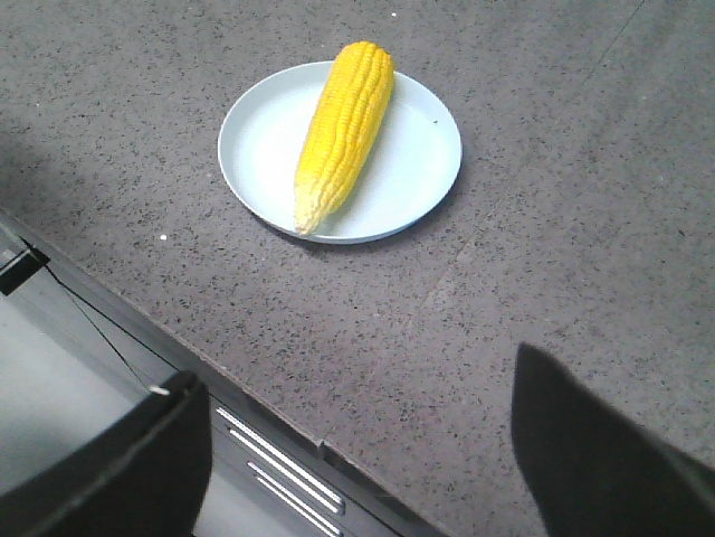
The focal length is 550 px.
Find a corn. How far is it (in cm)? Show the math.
Location: (355, 94)
Edge pixels: (308, 128), (369, 150)
Span in the image = √((369 − 308)² + (150 − 128)²) = 65 px
True span ≈ 4.6 cm
Depth = focal length × true span / span in the image = 550 × 4.6 / 65 = 38.9 cm
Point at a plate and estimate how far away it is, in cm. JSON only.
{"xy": [410, 168], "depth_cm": 42.7}
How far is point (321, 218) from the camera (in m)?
0.365
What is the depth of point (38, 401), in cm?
111.9
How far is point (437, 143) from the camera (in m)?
0.436
